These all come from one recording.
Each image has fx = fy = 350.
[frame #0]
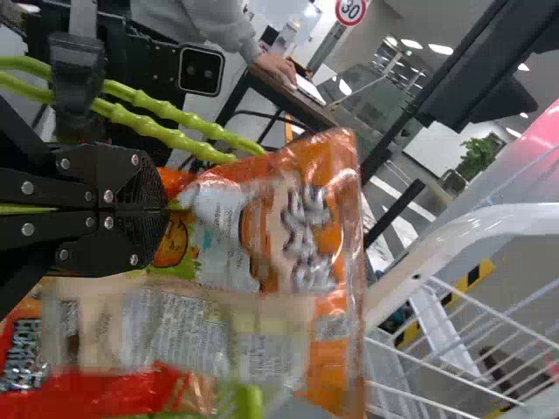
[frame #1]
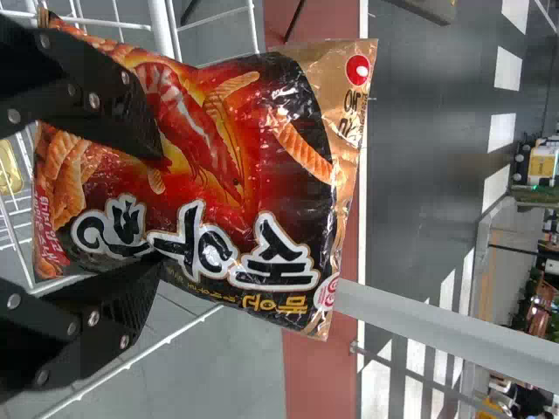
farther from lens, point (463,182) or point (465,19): Point (463,182)
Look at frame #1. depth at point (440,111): 340 centimetres
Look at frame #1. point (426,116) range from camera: 319 centimetres
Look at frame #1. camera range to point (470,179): 445 centimetres
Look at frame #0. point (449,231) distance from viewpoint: 22 centimetres
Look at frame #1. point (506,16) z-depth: 460 centimetres
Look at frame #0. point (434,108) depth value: 154 centimetres
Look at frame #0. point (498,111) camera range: 152 centimetres
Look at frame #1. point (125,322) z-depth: 14 centimetres
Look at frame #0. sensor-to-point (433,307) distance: 169 centimetres
